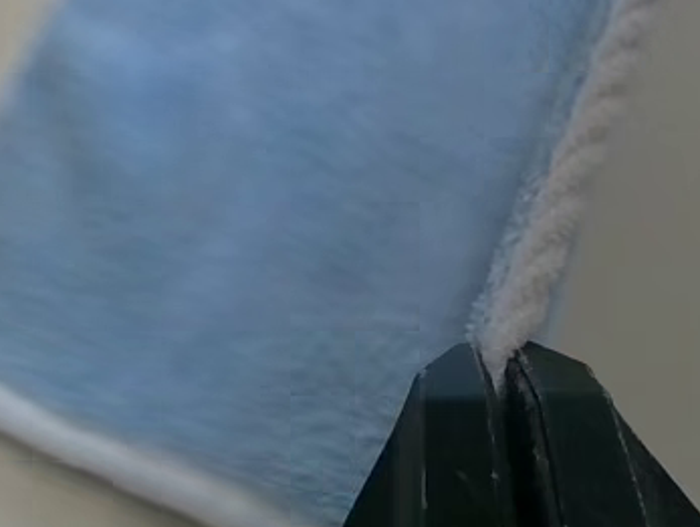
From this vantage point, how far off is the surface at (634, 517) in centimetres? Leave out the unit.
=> 6.2
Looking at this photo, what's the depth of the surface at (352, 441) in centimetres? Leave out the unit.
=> 11.4
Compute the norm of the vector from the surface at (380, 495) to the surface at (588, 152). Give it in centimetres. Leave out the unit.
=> 5.8
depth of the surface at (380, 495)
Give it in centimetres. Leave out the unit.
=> 6.7
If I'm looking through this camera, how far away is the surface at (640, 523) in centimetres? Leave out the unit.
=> 6.1
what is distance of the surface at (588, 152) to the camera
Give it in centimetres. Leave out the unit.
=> 10.3
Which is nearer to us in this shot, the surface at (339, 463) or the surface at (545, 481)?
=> surface at (545, 481)
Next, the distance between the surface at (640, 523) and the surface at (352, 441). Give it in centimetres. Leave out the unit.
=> 5.7
